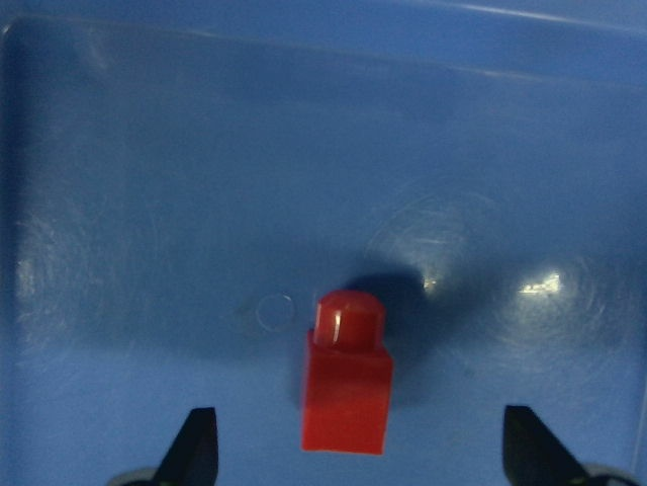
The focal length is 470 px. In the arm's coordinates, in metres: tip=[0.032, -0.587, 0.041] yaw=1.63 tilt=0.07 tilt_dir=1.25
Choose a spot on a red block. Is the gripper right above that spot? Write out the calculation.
Red block: pixel (347, 381)
Going straight down, the gripper lands at: (358, 398)
Offset right in the picture ≈ -0.004 m
Offset up in the picture ≈ 0.006 m
Picture right, in the arm's axes = (cos(yaw), sin(yaw)) = (cos(1.63), sin(1.63)) = (-0.059, 0.998)
Picture up, in the arm's axes = (-sin(yaw), cos(yaw)) = (-0.998, -0.059)
Move = offset right × picture right + offset up × picture up = -0.004 × (-0.059, 0.998) + 0.006 × (-0.998, -0.059) = (-0.006, -0.004) m
Goal = tip + move = (0.032, -0.587) + (-0.006, -0.004) = (0.026, -0.591) m
Length of the move = √((-0.006)² + (-0.004)²) = 0.007 m
Lined up (within 0.02 m)? 0.007 < 0.02, so yes
